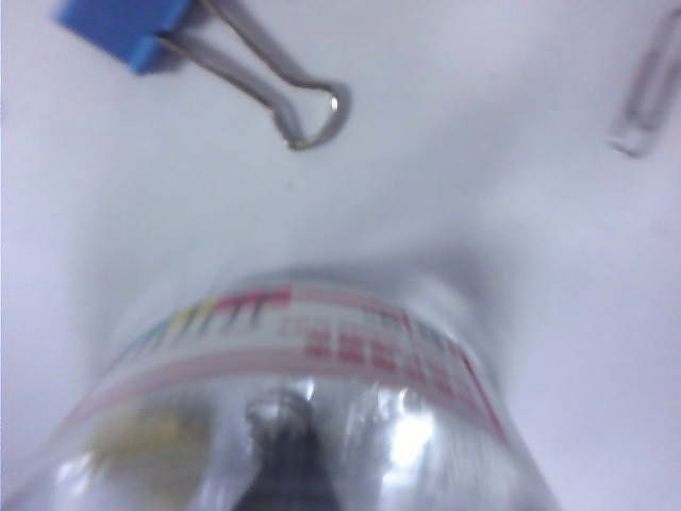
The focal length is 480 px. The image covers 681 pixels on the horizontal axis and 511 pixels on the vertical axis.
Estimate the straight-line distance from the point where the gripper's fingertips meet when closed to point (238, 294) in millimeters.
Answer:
32

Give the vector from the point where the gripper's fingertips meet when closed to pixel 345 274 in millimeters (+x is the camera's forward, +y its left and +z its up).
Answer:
(10, -9, 33)

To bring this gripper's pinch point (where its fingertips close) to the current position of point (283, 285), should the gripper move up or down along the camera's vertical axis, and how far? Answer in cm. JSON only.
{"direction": "up", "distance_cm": 3.0}

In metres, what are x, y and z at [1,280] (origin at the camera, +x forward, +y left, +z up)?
(0.105, 0.074, -0.006)

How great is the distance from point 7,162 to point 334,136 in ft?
0.213

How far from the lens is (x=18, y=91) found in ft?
0.301

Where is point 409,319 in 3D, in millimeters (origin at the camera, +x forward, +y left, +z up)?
(103, -13, -14)

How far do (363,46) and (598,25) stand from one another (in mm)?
44

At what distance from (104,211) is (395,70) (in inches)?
2.56

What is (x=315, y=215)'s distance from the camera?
10.1 cm

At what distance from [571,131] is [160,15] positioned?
7.9cm

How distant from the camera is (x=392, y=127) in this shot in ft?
0.314

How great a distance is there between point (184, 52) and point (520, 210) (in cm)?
7.3

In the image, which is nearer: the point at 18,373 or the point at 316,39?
the point at 316,39

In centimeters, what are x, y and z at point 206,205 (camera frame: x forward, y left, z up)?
(10.0, 2.9, 1.0)

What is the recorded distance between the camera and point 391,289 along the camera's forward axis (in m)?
0.107

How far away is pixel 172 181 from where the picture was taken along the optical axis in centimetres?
9.8

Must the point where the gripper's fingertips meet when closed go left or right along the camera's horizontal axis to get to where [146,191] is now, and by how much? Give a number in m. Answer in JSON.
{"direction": "left", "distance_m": 0.032}

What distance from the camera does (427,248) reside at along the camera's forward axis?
10.4 cm

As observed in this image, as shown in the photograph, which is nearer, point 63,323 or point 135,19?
point 135,19

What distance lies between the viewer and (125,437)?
8.9cm

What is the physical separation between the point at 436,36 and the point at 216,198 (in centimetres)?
5.3

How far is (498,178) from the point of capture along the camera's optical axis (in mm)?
99

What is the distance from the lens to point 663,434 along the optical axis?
0.121 metres

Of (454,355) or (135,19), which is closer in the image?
(135,19)
